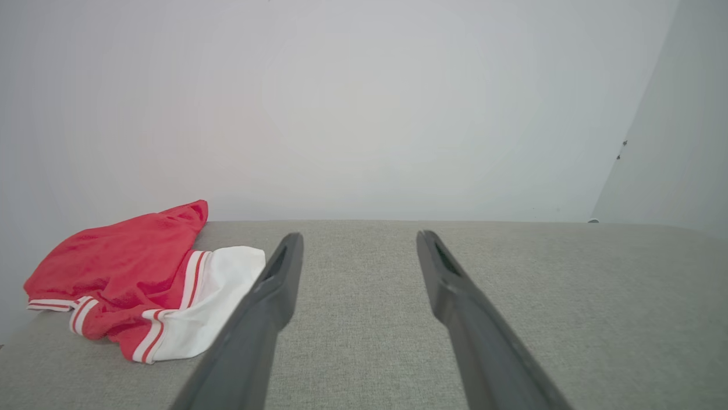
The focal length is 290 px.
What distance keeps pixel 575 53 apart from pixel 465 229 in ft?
1.518

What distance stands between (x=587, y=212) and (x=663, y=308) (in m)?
0.542

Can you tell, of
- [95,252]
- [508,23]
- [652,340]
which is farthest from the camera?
[508,23]

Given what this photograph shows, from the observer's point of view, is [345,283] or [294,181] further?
[294,181]

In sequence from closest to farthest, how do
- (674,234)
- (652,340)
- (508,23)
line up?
(652,340) < (674,234) < (508,23)

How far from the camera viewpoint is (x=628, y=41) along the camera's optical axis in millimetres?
554

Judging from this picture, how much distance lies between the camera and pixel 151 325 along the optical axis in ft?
0.763

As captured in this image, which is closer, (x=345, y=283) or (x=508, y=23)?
(x=345, y=283)

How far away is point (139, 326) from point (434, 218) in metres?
0.574

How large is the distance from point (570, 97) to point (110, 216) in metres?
1.008

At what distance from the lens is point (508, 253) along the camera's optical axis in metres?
0.361

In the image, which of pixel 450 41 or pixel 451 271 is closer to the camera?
pixel 451 271

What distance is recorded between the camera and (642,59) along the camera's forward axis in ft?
1.887

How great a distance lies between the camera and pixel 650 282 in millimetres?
314

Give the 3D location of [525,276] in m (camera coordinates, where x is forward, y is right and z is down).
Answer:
(0.320, 0.180, 0.081)

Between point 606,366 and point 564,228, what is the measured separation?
23.1cm

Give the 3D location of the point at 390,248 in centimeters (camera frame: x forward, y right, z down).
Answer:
(37.3, 3.5, 5.7)

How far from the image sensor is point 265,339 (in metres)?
0.070

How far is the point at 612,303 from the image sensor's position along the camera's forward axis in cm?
28.7

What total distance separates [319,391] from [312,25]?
0.517 meters

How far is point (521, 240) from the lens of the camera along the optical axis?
0.387 metres

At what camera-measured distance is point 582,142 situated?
0.645m

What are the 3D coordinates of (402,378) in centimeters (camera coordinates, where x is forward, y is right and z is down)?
(22.7, 3.1, 13.7)
